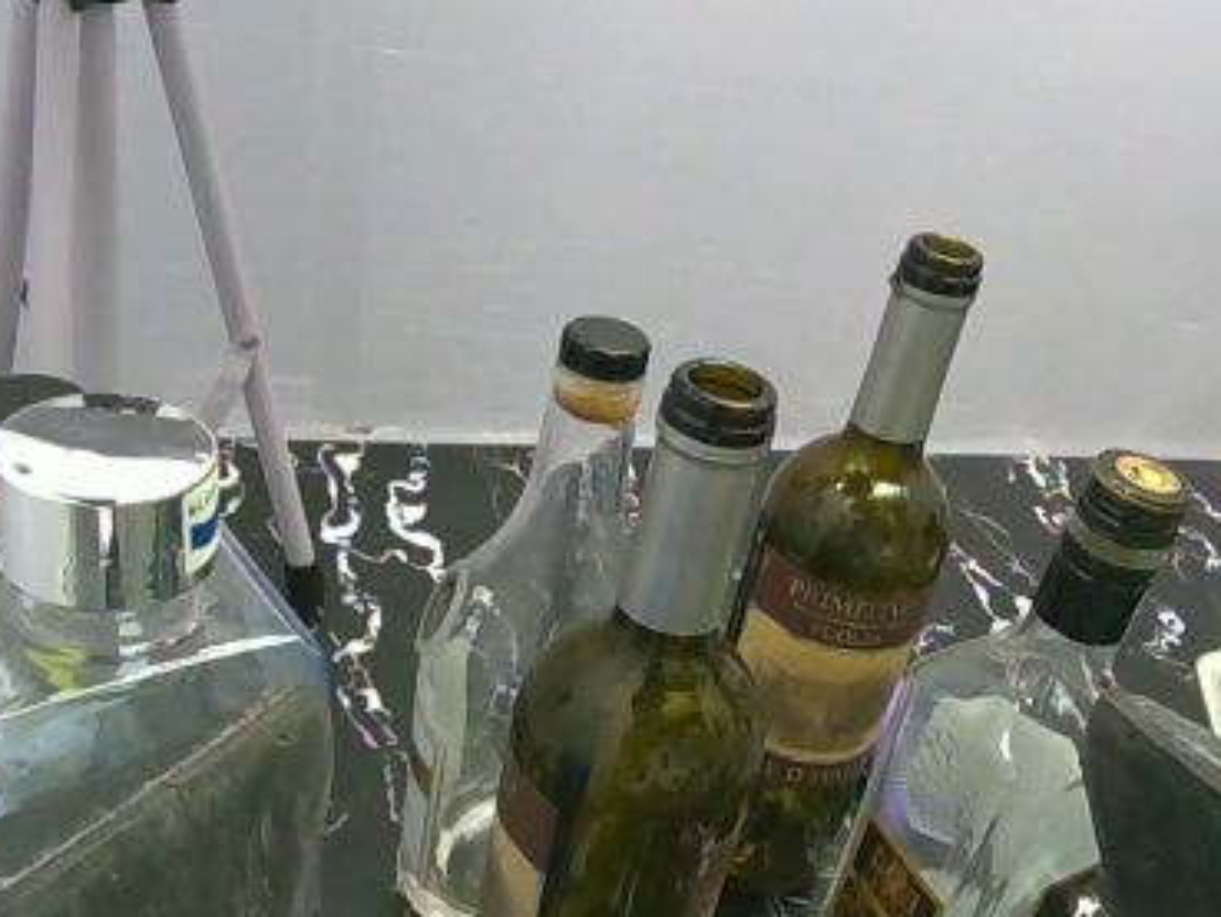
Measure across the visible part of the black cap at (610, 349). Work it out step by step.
Actual size ≈ 2.8 cm
Edge pixels: (560, 340), (648, 357)
Size in pixels = √((648 − 560)² + (357 − 340)²) = 90 px
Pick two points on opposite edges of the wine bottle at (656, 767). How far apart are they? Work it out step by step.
Actual size ≈ 6.9 cm
Edge pixels: (512, 726), (744, 793)
Size in pixels = √((744 − 512)² + (793 − 726)²) = 241 px
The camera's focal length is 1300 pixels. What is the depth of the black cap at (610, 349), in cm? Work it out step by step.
Depth = focal length × actual size / size in pixels = 1300 × 2.8 / 90 = 40.4 cm
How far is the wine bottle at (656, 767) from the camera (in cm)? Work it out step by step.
Depth = focal length × actual size / size in pixels = 1300 × 6.9 / 241 = 37.2 cm
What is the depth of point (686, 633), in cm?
34.7
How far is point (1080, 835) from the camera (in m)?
0.403
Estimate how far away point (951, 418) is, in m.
0.979
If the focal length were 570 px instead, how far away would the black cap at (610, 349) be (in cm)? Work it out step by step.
Depth = focal length × actual size / size in pixels = 570 × 2.8 / 90 = 17.7 cm
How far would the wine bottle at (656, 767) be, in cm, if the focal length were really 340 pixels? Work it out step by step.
Depth = focal length × actual size / size in pixels = 340 × 6.9 / 241 = 9.7 cm
